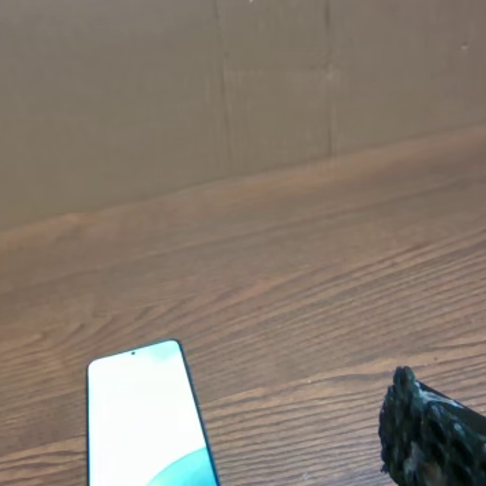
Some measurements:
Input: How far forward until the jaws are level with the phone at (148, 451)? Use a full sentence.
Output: Along the tool axis, the phone at (148, 451) sits beyond the tool tip by 113mm.
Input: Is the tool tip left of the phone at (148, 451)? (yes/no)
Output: No.
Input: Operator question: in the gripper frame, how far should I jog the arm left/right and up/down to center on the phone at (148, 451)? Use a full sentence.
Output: The sideways and vertical offset from the gripper's axis to the phone at (148, 451) is 18mm left and 159mm down.
